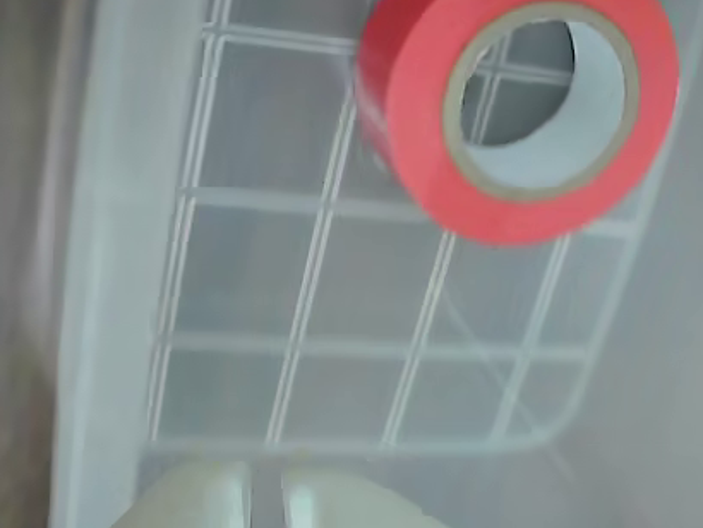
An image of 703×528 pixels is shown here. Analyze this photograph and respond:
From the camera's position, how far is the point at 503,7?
0.158 meters

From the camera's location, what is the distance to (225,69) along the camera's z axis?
7.16 inches

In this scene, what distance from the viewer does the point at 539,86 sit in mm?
196

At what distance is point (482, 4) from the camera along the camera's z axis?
0.157 m

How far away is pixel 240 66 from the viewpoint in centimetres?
18.2

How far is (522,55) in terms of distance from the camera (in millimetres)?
190

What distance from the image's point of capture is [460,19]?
15.8cm

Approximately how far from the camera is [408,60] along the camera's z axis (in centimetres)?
16.1

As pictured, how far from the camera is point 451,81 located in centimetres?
16.5
